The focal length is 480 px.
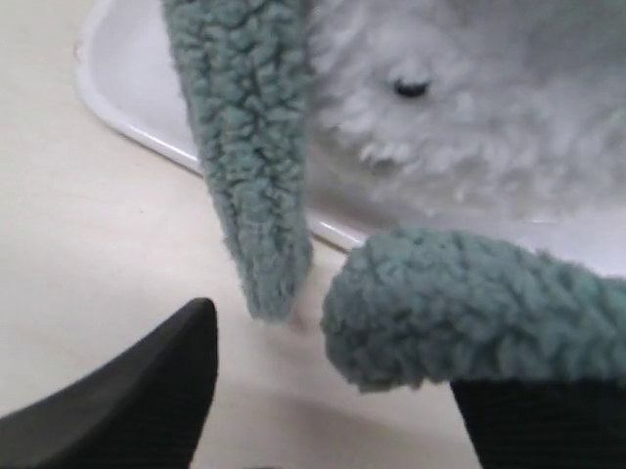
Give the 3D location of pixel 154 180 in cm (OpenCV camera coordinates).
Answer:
(-6.3, -1.4, 19.2)

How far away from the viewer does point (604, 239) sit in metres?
0.182

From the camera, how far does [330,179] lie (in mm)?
188

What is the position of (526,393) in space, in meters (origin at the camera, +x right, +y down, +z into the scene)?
(0.034, 0.028, 0.077)

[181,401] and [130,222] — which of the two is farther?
[130,222]

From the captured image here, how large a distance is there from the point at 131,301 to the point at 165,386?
0.354 ft

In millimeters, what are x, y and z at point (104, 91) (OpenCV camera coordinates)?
(-85, -51, 198)

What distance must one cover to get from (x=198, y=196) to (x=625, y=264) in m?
0.163

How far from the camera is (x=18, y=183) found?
0.194m

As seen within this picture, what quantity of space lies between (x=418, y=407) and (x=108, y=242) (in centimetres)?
13.2

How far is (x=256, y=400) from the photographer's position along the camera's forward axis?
0.176 meters

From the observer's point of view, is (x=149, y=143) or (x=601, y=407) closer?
(x=601, y=407)

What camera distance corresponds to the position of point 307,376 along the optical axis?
0.581 feet

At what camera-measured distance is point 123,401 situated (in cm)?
7.1

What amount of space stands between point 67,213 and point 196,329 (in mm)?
118

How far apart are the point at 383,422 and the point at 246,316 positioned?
0.062m

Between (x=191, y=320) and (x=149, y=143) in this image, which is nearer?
(x=191, y=320)

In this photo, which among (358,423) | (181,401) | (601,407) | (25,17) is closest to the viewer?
(601,407)

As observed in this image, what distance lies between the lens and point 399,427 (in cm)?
17.3

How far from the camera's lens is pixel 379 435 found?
17.3cm

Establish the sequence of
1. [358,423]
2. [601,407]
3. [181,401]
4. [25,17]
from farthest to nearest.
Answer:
[25,17]
[358,423]
[181,401]
[601,407]

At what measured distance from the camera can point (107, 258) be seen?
18.7cm

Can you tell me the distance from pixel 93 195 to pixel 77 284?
0.035 metres
